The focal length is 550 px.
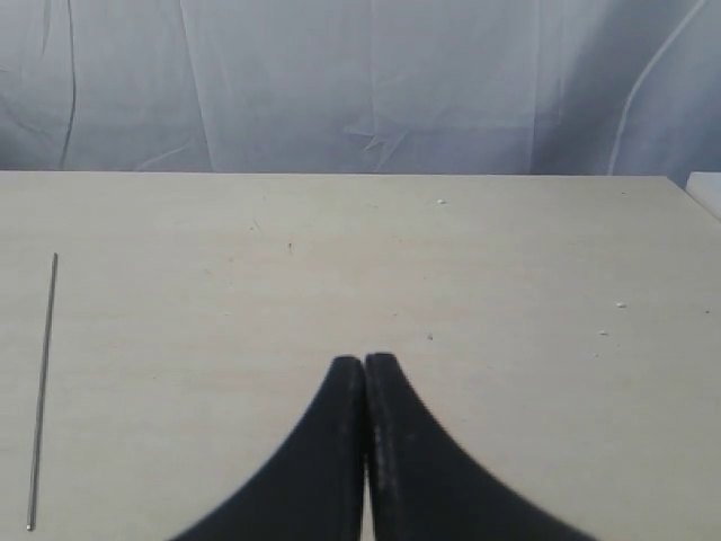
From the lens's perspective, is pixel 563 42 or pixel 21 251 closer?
pixel 21 251

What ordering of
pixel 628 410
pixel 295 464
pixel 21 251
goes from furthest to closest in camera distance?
pixel 21 251 > pixel 628 410 > pixel 295 464

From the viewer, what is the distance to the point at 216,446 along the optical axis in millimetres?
351

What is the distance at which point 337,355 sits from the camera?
0.423m

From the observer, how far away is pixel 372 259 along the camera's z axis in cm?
54.5

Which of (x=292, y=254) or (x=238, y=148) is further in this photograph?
(x=238, y=148)

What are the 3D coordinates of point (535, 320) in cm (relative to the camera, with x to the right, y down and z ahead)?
(14.7, 6.1, 46.5)

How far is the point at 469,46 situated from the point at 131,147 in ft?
1.741

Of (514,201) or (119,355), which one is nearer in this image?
(119,355)

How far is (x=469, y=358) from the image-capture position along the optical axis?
0.423m

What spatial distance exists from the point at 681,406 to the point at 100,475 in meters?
0.379

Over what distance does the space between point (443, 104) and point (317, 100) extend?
0.603 ft

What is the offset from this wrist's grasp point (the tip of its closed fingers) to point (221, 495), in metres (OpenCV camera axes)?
(-0.081, 0.109, 0.202)

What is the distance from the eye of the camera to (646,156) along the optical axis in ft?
2.723

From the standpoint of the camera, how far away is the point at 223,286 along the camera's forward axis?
1.647ft

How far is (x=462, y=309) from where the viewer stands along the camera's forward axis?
476 millimetres

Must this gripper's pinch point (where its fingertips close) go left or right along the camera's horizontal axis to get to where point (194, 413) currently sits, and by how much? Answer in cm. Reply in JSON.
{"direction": "left", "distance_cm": 11.2}

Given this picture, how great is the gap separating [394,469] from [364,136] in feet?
2.590

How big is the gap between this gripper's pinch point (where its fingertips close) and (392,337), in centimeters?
32.6

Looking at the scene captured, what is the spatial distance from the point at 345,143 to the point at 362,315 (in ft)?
1.427

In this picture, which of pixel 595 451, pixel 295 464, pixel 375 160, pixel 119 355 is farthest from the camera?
pixel 375 160

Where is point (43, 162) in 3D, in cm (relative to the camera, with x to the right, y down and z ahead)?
(-50.6, -13.6, 89.9)

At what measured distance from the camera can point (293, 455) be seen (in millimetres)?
79

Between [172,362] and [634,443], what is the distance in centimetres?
32.2

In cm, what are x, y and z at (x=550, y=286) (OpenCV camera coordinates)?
(17.4, 3.5, 50.7)

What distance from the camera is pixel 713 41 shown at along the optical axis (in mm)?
745

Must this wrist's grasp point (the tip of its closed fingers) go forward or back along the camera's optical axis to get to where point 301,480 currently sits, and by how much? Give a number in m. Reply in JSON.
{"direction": "back", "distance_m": 0.048}
